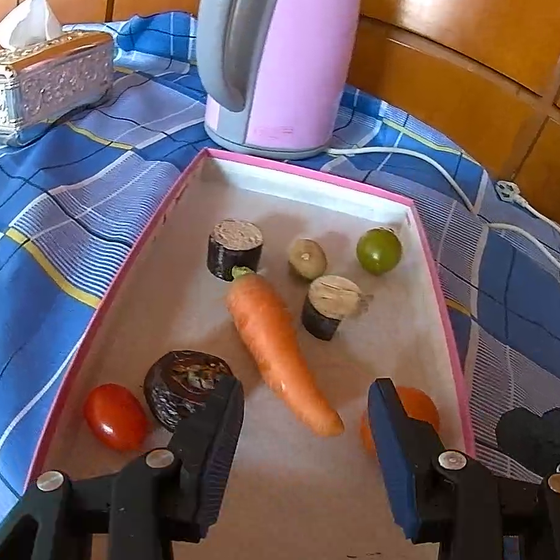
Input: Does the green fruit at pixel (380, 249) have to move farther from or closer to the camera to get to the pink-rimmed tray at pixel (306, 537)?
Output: Closer
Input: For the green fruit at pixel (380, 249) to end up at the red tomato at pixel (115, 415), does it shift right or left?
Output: Left
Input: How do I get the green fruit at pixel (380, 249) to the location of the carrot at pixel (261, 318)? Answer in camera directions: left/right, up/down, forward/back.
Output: Left: 7.4 centimeters; down: 4.2 centimeters; back: 7.1 centimeters
